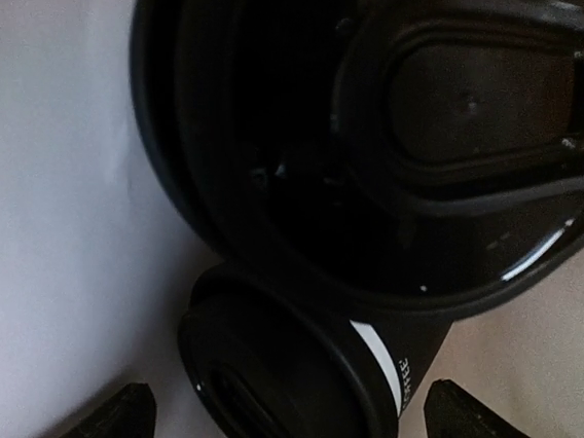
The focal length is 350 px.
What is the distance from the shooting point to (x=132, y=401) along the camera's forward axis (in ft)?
0.260

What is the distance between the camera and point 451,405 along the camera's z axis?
75mm

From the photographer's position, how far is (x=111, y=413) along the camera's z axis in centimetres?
7.0

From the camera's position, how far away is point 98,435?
61 millimetres

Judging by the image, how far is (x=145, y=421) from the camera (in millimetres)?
83

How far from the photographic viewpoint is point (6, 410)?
0.175 feet

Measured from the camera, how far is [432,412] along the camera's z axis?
87 millimetres

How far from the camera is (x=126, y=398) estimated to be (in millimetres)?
79
